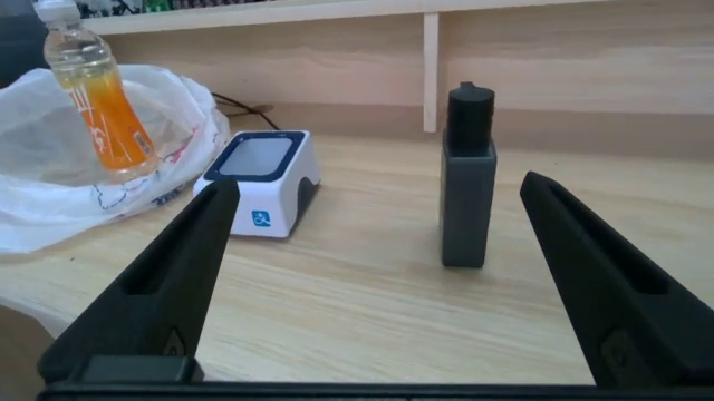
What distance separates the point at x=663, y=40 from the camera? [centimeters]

42.9 cm

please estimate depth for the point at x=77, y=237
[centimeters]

39.3 cm

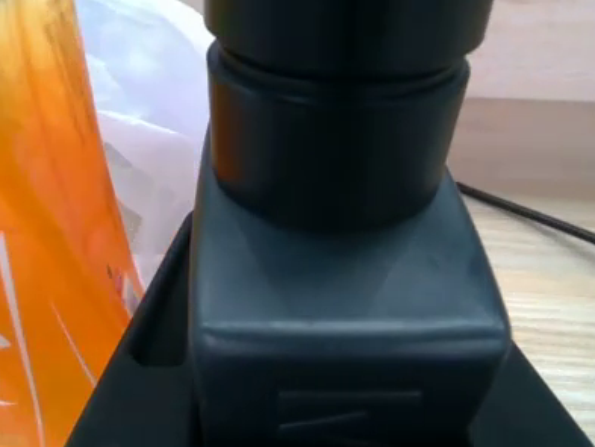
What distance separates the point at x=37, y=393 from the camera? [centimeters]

11.0 cm

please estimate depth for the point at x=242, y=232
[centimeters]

6.4 cm

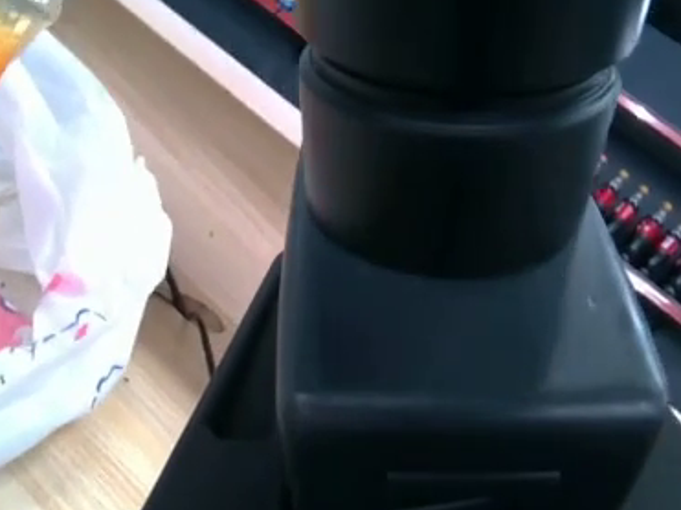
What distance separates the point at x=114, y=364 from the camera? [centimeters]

26.2 cm

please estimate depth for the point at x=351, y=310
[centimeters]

6.0 cm

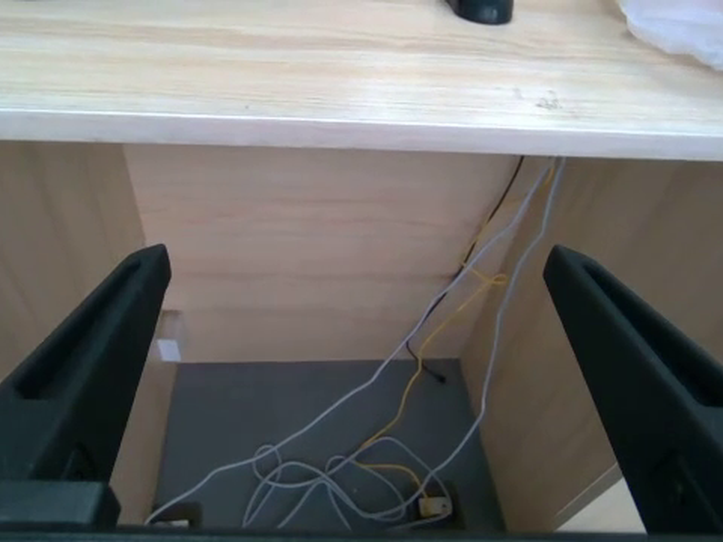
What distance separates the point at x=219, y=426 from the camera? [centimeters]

107.4 cm

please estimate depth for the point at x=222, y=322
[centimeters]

108.7 cm

